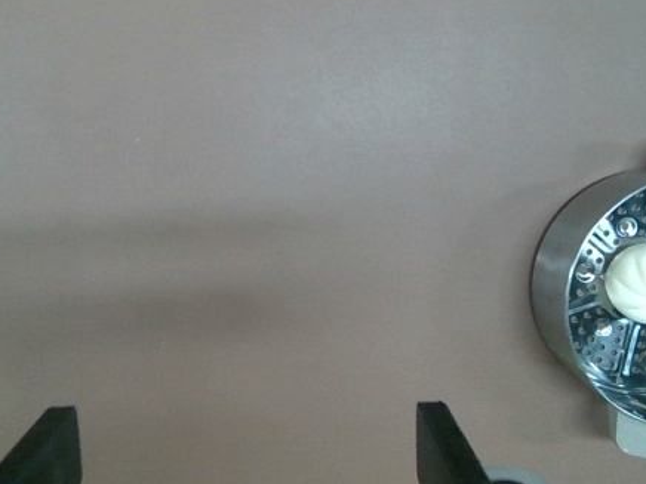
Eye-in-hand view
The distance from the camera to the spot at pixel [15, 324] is 23 inches.
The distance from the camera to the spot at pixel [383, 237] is 23 inches.
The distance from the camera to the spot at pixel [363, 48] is 22 inches.
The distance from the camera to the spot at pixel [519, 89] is 22 inches.
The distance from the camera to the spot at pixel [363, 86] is 22 inches.
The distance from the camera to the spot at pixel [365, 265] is 23 inches.
